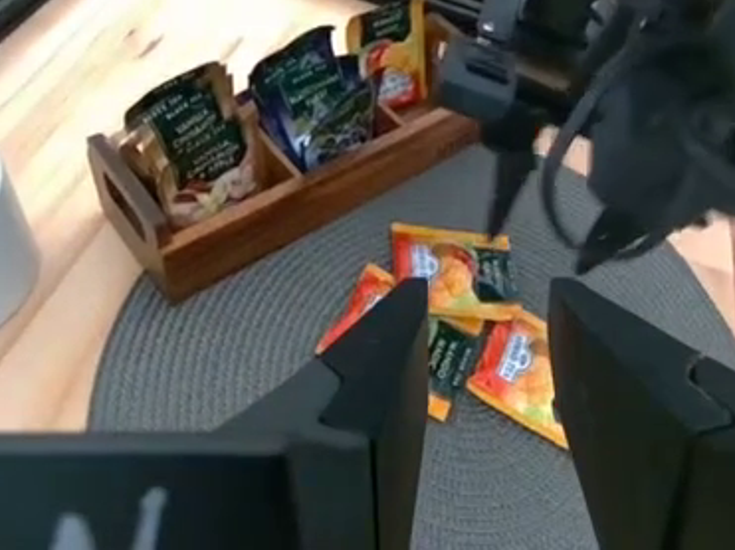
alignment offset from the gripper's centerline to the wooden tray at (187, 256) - left 13 cm and down 8 cm
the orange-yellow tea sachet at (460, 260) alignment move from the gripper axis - right 1 cm and down 11 cm
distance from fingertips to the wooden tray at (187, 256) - 24 cm
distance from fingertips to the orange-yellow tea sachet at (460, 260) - 28 cm
